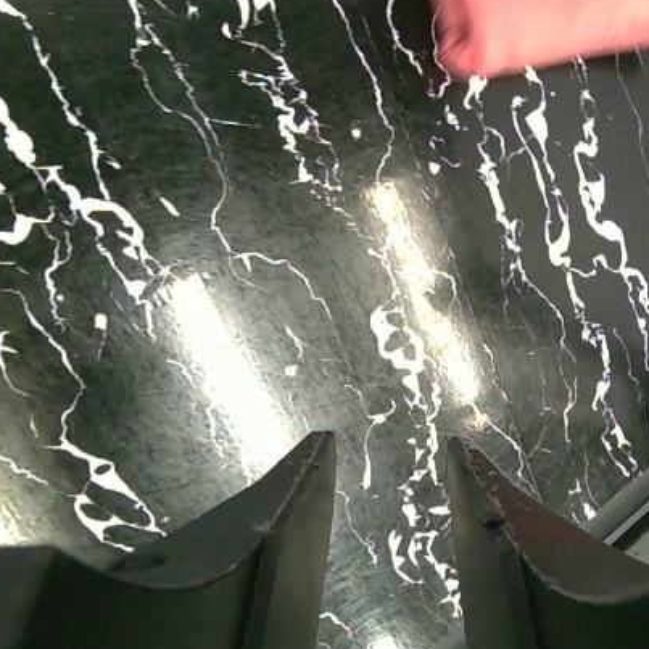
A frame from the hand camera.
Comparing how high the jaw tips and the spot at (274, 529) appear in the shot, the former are higher.
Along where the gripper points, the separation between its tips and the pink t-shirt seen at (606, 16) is 11.1 inches.
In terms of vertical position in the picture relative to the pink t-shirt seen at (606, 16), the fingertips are further down.
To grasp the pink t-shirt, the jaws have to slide right.
